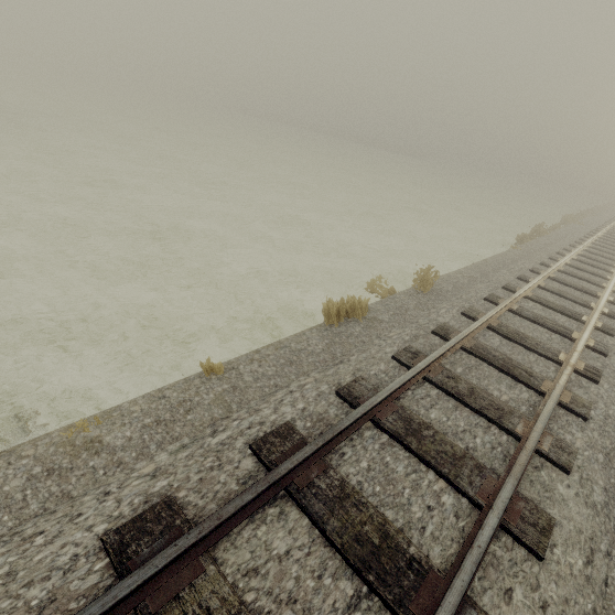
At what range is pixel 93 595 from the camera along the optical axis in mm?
2350

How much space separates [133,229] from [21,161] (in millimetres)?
7552

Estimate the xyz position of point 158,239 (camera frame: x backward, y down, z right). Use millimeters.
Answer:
(-10686, -2095, -4612)

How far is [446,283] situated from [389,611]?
7.92 metres

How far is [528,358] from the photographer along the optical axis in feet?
21.4

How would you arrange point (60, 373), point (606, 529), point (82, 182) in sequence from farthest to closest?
1. point (82, 182)
2. point (60, 373)
3. point (606, 529)

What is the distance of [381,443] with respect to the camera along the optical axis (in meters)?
4.07

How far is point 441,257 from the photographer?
15.3 meters

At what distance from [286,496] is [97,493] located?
164 centimetres

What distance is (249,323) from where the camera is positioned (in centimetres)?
787

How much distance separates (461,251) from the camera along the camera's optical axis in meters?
16.7

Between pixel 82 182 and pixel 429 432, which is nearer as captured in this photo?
pixel 429 432

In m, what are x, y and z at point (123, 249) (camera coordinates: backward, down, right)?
(-9.64, -1.62, -5.13)

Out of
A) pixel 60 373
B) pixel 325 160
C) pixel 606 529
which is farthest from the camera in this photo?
pixel 325 160

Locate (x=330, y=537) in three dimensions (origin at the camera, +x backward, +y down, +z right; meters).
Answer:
(-2.99, 1.93, 0.19)

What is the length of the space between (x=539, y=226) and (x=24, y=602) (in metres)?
24.8

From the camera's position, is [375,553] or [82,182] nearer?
[375,553]

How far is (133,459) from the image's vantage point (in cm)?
339

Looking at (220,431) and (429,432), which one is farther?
(429,432)

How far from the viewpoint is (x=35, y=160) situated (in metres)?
14.4

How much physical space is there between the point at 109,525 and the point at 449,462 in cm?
336

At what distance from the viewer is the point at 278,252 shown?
11826 millimetres
